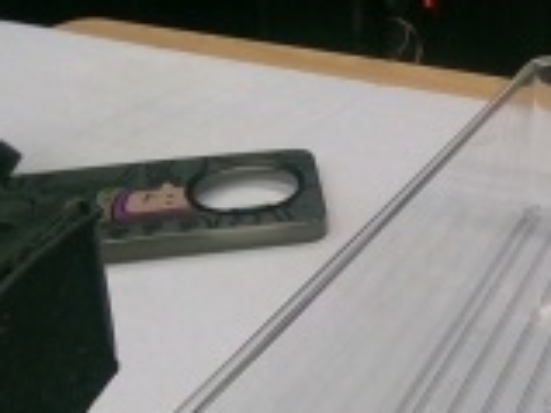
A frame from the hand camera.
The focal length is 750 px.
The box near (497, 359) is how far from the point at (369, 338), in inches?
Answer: I'd say 3 inches.
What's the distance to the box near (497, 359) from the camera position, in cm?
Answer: 25 centimetres or so.
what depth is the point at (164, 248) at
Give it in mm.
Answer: The point at (164, 248) sits about 337 millimetres away.
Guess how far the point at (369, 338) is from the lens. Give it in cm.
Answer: Depth: 21 centimetres.
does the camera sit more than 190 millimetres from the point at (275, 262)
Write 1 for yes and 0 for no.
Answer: 1
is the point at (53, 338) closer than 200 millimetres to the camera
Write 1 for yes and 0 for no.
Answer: 1
